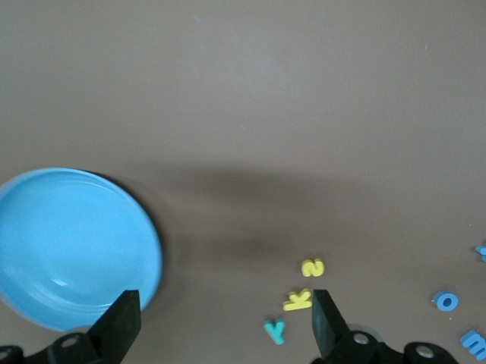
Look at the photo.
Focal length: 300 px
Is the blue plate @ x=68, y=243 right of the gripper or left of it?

That's left.

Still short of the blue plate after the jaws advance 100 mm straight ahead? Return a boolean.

True

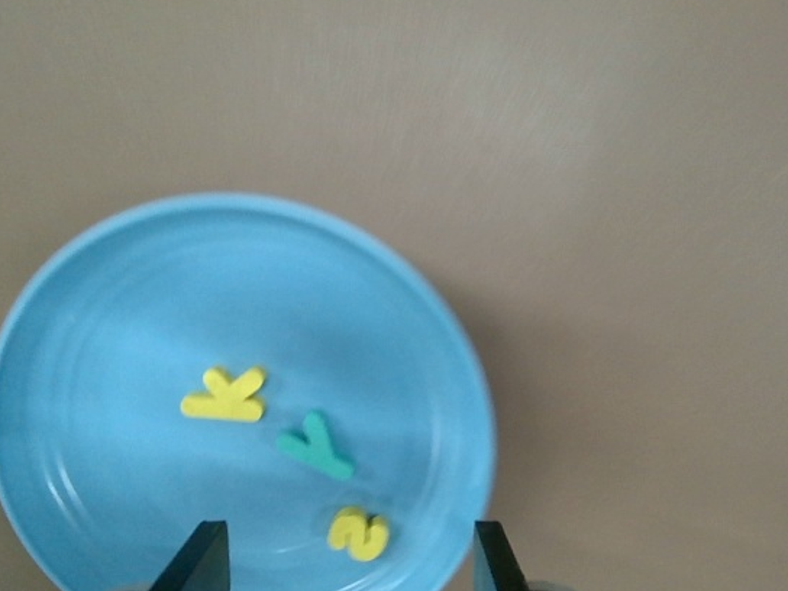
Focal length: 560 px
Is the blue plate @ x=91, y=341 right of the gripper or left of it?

That's left.

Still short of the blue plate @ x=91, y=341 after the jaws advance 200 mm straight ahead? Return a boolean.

False

